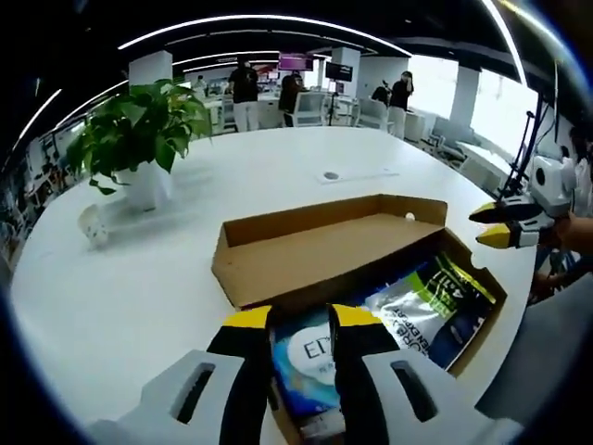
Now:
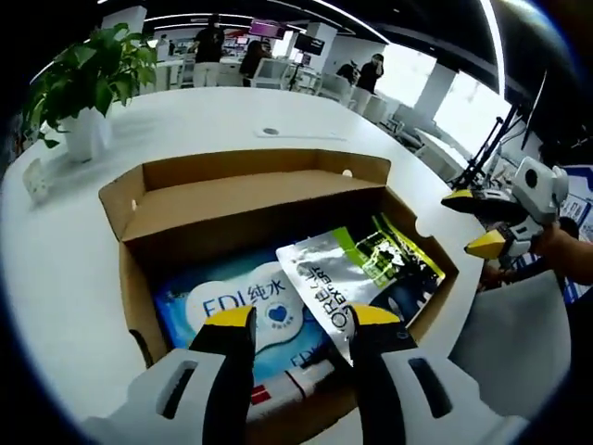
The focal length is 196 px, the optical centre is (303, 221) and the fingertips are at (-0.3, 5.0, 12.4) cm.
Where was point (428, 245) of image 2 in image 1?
[482, 275]
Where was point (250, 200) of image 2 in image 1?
[338, 259]
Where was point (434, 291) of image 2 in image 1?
[486, 316]
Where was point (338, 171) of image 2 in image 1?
[401, 213]
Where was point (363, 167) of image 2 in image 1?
[424, 210]
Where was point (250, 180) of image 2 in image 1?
[328, 234]
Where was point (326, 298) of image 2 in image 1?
[405, 333]
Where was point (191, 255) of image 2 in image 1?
[293, 309]
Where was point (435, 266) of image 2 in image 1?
[488, 293]
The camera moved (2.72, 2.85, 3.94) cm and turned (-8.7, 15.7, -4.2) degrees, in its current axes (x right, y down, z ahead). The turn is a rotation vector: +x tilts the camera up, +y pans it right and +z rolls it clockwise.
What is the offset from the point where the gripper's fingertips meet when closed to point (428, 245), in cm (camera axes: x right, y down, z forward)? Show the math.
Same point in image 1: (482, 275)
Lens distortion: too large to triangulate
Depth ≈ 20.4 cm
Right of the camera ≈ 15.3 cm
Down from the camera ≈ 3.0 cm
Offset = (right, down, depth) - fingertips = (15.3, 3.0, 20.4) - (-0.3, 5.0, 12.4) = (15.6, -2.0, 8.0) cm
Between the fingers? no
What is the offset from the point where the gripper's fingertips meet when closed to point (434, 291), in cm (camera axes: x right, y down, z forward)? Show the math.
Same point in image 1: (486, 316)
Lens distortion: too large to triangulate
Depth ≈ 16.9 cm
Right of the camera ≈ 14.3 cm
Down from the camera ≈ 7.7 cm
Offset = (right, down, depth) - fingertips = (14.3, 7.7, 16.9) - (-0.3, 5.0, 12.4) = (14.6, 2.7, 4.5) cm
Between the fingers? no
